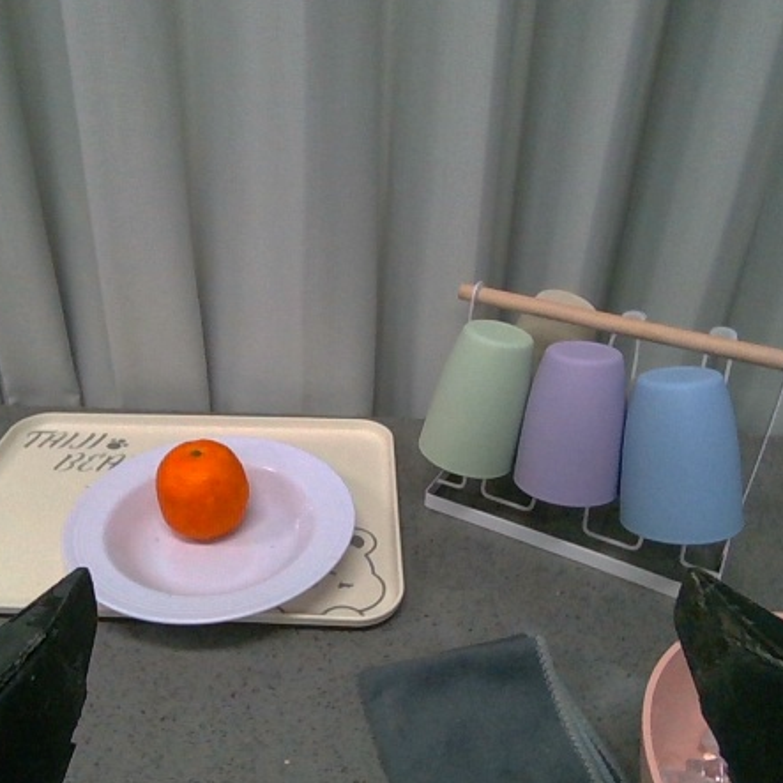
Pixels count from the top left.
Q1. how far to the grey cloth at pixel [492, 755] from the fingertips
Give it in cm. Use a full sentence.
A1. Measured from the fingertips, the grey cloth at pixel [492, 755] is 33.9 centimeters away.

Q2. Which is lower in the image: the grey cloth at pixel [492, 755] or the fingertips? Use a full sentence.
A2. The grey cloth at pixel [492, 755] is lower in the image.

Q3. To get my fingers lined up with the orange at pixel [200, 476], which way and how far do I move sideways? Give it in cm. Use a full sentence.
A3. To line the gripper up with the orange at pixel [200, 476], it needs to move 9.4 centimeters to the left.

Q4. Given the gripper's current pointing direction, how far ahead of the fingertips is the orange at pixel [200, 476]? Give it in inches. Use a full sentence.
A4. Along the gripper's pointing direction, the orange at pixel [200, 476] lies ahead of the fingertips by 14.2 inches.

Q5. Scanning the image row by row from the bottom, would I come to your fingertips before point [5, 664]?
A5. No.

